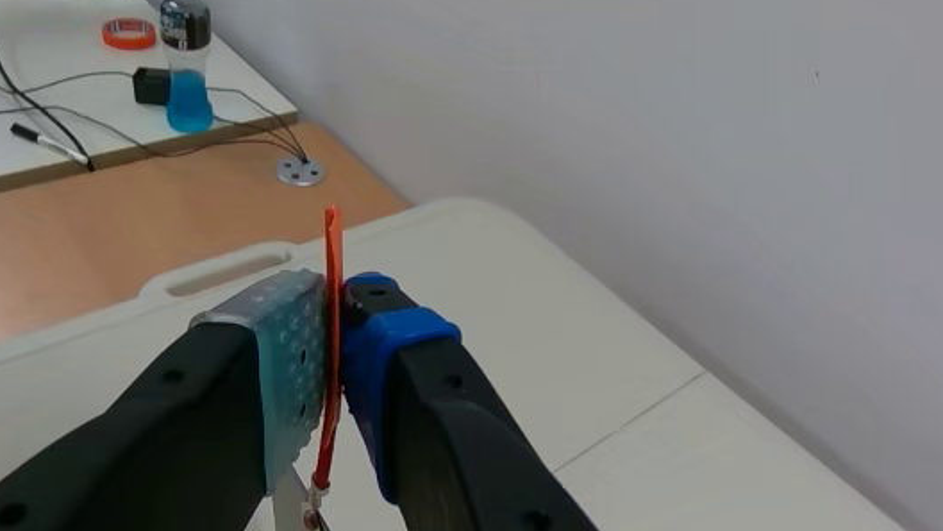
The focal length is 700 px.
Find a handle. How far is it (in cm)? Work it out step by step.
Position in the image: (199, 278)
Edges: (142, 296), (296, 244)
Apparent size = √((296 − 142)² + (296 − 244)²) = 163 px
Real size ≈ 13.2 cm
Distance = focal length × real size ÷ apparent size = 700 × 13.2 ÷ 163 = 56.7 cm
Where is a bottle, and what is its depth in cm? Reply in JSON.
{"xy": [186, 24], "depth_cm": 96.2}
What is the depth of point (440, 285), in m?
0.584
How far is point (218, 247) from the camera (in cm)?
90.6
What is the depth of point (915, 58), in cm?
49.1
